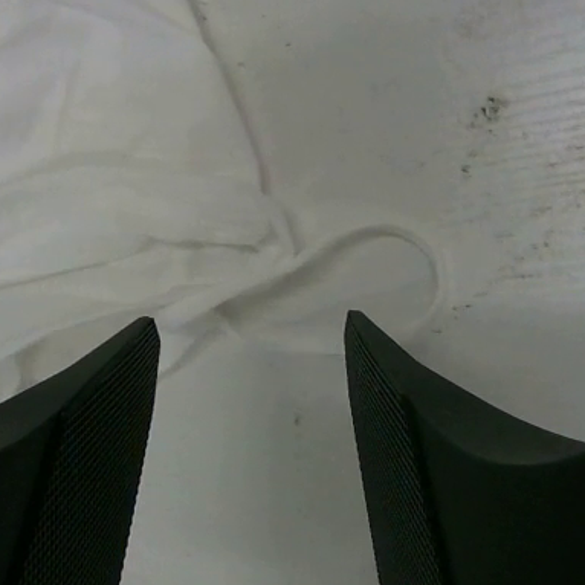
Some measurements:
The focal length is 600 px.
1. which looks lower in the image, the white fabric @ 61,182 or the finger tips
the finger tips
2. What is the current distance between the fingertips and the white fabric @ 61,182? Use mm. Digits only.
141
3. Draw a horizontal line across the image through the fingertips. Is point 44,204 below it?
no
